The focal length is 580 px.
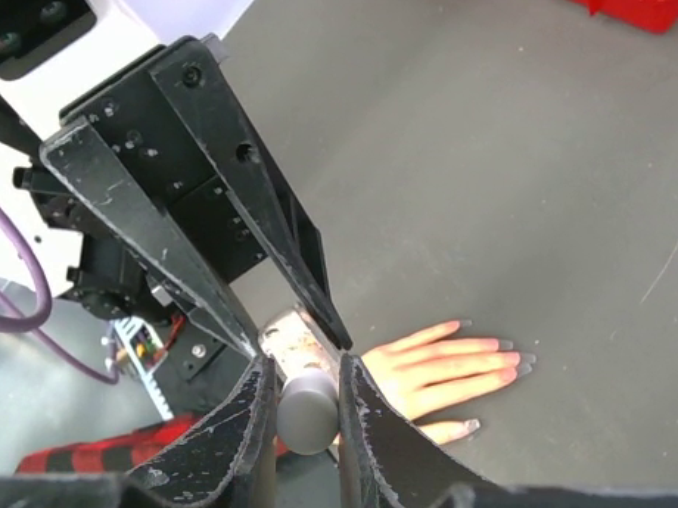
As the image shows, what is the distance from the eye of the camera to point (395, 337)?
506 mm

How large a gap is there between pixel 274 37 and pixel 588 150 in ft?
1.31

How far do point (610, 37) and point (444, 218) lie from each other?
205mm

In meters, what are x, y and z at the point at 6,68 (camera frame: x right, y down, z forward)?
(-0.114, -0.064, 0.198)

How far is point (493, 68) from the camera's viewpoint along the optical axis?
54.8 centimetres

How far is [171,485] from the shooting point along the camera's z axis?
2.71 inches

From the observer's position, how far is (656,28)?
1.563 ft

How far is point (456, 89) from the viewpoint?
55.9cm

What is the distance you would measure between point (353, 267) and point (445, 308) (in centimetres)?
10.2

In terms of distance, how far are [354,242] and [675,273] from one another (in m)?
0.27

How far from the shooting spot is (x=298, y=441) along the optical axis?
0.13 meters

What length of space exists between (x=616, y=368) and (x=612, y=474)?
0.245ft

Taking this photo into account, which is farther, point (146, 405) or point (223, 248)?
point (146, 405)

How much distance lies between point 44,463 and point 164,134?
0.48 meters

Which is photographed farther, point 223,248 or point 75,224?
point 75,224

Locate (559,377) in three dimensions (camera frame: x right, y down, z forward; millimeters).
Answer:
(167, 94, 434)

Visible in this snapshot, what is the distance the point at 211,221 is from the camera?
0.819ft

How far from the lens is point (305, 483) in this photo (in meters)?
0.50

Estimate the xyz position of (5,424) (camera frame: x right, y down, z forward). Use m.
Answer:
(-0.428, 0.219, 0.713)

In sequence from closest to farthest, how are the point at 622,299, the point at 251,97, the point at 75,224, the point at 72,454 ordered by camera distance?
1. the point at 75,224
2. the point at 622,299
3. the point at 72,454
4. the point at 251,97

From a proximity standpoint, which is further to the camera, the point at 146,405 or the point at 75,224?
the point at 146,405

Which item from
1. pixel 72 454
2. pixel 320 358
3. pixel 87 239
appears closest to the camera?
pixel 320 358

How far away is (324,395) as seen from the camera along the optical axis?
0.438 feet
